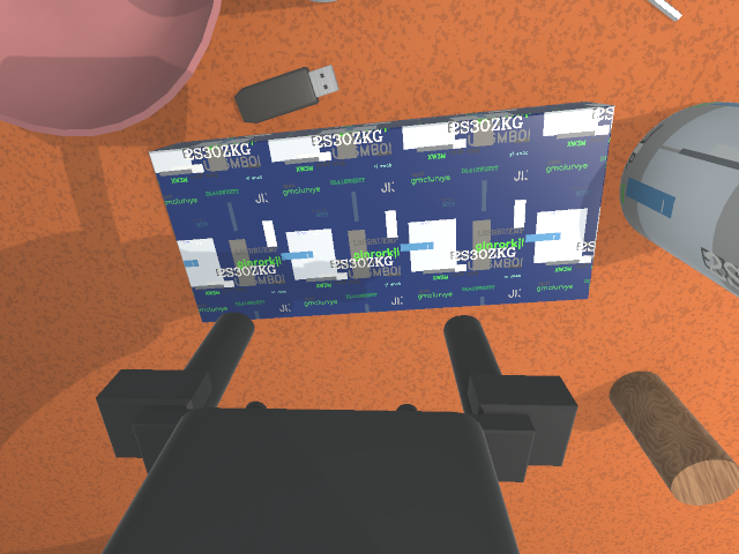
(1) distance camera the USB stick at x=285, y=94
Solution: ~0.209 m
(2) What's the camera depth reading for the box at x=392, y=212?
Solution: ~0.210 m
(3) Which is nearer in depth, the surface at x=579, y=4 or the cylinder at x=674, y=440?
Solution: the surface at x=579, y=4
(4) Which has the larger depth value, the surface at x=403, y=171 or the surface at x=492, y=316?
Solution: the surface at x=492, y=316
